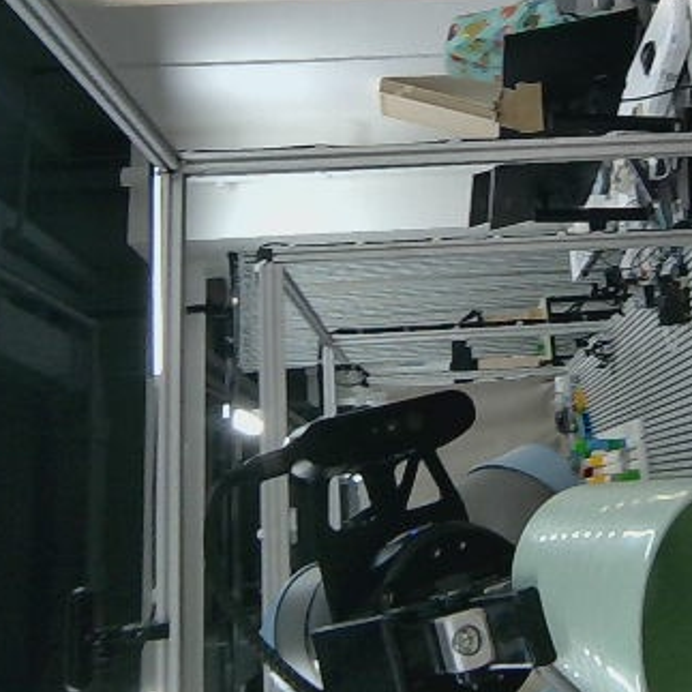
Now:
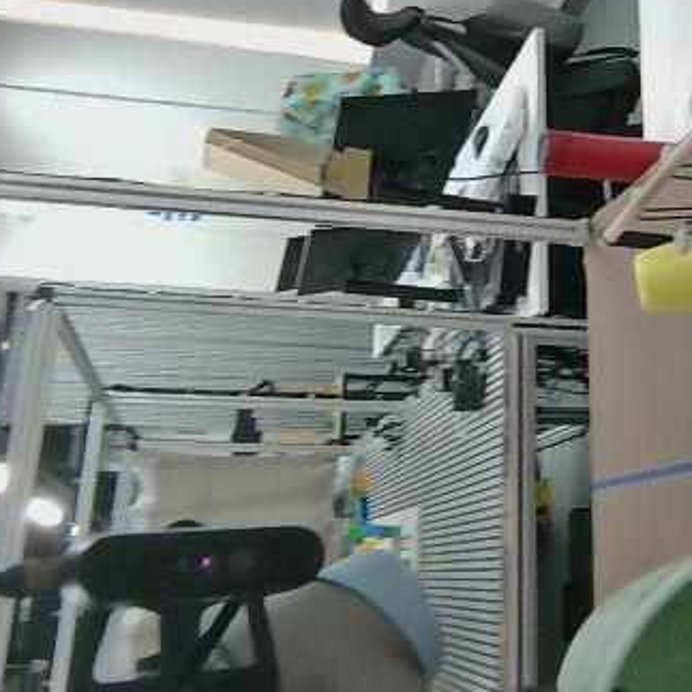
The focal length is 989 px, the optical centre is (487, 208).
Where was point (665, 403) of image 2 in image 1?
out of view
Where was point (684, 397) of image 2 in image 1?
out of view
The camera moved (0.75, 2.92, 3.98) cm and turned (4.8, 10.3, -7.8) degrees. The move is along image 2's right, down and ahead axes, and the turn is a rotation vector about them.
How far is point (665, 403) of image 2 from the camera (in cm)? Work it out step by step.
Match in image 1: out of view, so can't triangulate
Estimated depth ≈ 124.9 cm
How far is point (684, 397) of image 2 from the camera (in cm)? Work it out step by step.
Match in image 1: out of view, so can't triangulate
Estimated depth ≈ 119.7 cm
